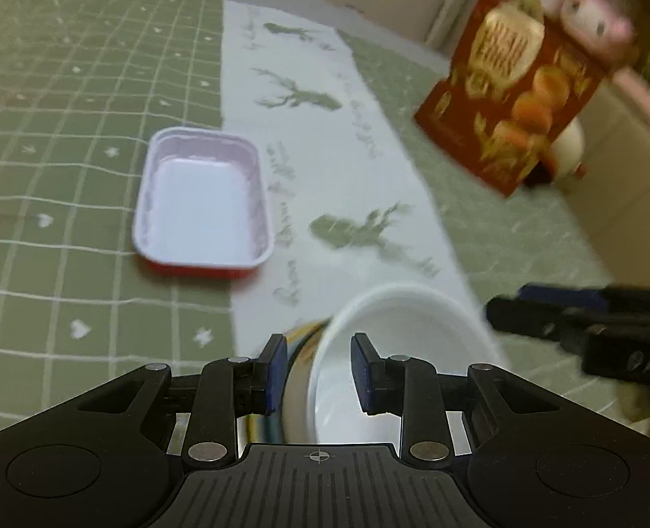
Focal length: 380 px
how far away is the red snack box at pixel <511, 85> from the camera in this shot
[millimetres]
572
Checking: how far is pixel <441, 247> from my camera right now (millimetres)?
479
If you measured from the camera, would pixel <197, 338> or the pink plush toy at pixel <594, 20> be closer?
pixel <197, 338>
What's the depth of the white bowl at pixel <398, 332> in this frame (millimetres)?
218
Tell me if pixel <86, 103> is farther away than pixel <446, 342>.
yes
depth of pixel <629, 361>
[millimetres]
117
